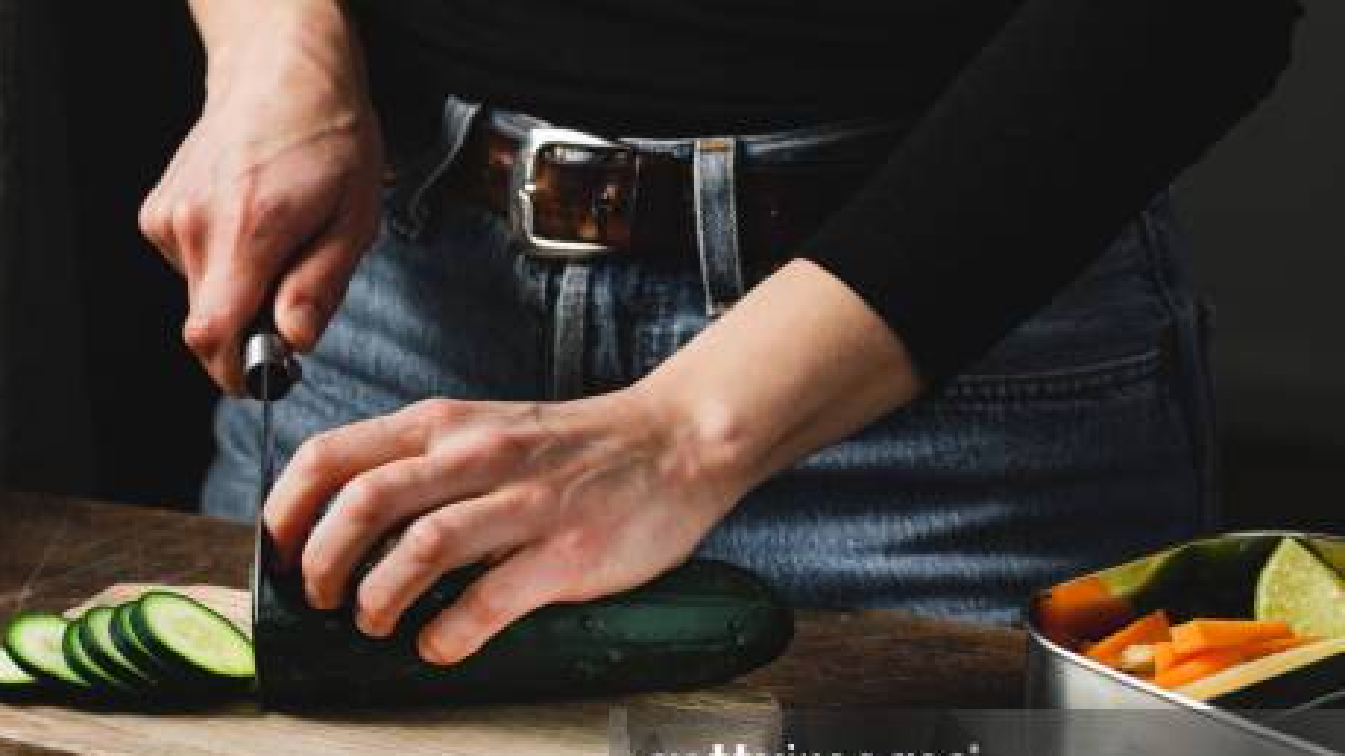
### How wide do my fingers need to spread to hold the cucumber at pixel x=531, y=649? Report lengths in cm.
About 5cm

### How long is the cucumber at pixel x=531, y=649 please? Report lengths in cm.
About 19cm

### How much distance separates the camera from the cucumber at pixel x=531, y=649? Report lengths in cm.
About 134cm

